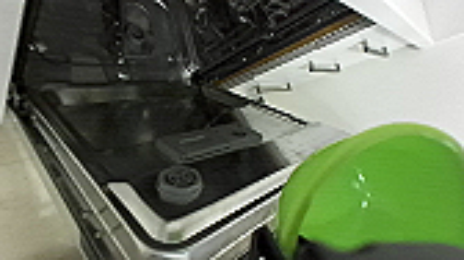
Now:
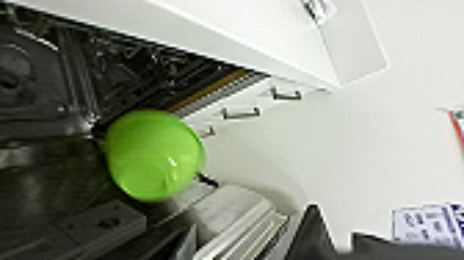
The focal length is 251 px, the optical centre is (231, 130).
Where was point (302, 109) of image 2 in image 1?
[387, 66]
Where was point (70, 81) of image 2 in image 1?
[176, 35]
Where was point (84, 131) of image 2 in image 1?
[183, 78]
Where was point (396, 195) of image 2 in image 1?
out of view
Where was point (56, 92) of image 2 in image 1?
[166, 45]
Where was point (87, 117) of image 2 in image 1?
[188, 66]
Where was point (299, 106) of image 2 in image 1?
[385, 63]
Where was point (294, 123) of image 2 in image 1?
[374, 81]
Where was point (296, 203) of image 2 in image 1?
hidden
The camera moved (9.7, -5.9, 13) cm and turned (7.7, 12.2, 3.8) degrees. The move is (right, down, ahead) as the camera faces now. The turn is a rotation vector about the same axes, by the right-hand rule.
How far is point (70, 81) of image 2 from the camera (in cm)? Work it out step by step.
Same point in image 1: (176, 35)
Lens distortion: small
Without the rotation = (176, 35) rotated by (-7.7, -12.2, -3.8) degrees = (114, 72)
Shift in x = 114 - 70 = 44 px
Pixels from centre = 114 - 231 = -117 px
Depth = (focal length * move right - pixels from centre * move ahead) / shift = (251 * 9.7 - (-117) * 13) / 44 = (2434.7 - (-1521)) / 44 = 3955.7 / 44 = 89.9 cm
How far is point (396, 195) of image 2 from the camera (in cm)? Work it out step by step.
Same point in image 1: out of view, so can't triangulate
Estimated depth: about 96.2 cm
